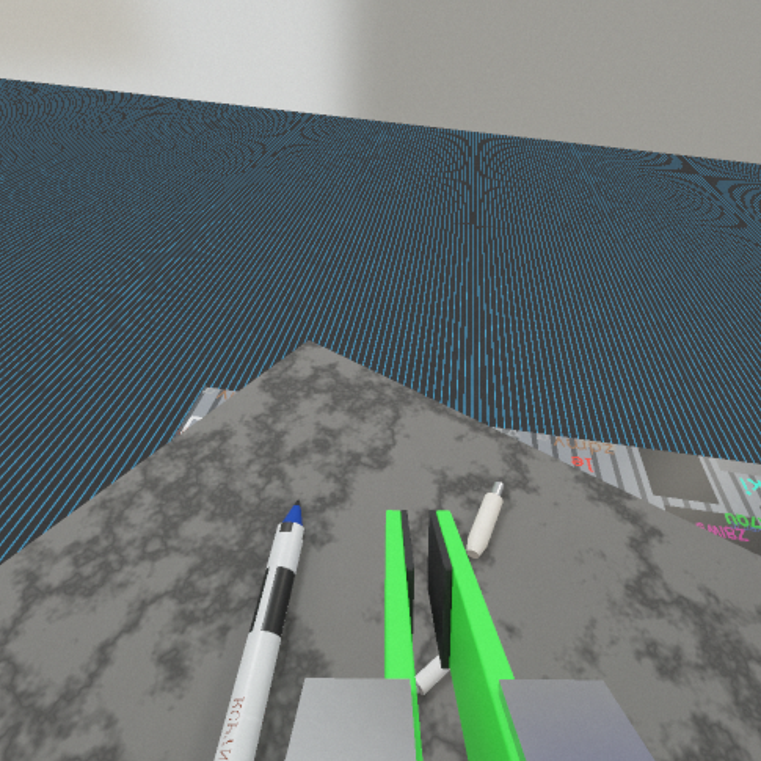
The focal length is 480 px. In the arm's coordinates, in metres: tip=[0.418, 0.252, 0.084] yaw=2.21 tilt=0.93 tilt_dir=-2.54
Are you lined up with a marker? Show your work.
Marker: pixel (253, 683)
Going straight down, the gripper lands at: (395, 650)
Gap right in the image ≈ -0.053 m
Gap up in the image ≈ -0.017 m
Image right, in the arm's axes = (cos(yaw), sin(yaw)) = (cos(2.21), sin(2.21)) = (-0.597, 0.803)
Image up, in the arm's axes = (-sin(yaw), cos(yaw)) = (-0.803, -0.597)
Move = gap right × image right + gap up × image up = -0.053 × (-0.597, 0.803) + (-0.017) × (-0.803, -0.597) = (0.045, -0.032) m
Target = tip + move = (0.418, 0.252) + (0.045, -0.032) = (0.463, 0.220) m
Length of the move = √(0.045² + (-0.032)²) = 0.055 m
Lined up (within 0.02 m)? 0.055 ≥ 0.02, so no
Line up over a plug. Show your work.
Plug: pixel (429, 677)
Going straight down, the gripper lands at: (395, 650)
Gap right in the image ≈ 0.012 m
Gap up in the image ≈ -0.012 m
Image right, in the arm's axes = (cos(yaw), sin(yaw)) = (cos(2.21), sin(2.21)) = (-0.597, 0.803)
Image up, in the arm's axes = (-sin(yaw), cos(yaw)) = (-0.803, -0.597)
Move = gap right × image right + gap up × image up = 0.012 × (-0.597, 0.803) + (-0.012) × (-0.803, -0.597) = (0.002, 0.017) m
Target = tip + move = (0.418, 0.252) + (0.002, 0.017) = (0.420, 0.269) m
Length of the move = √(0.002² + 0.017²) = 0.017 m
Lined up already (within 0.02 m)? 0.017 < 0.02, so yes
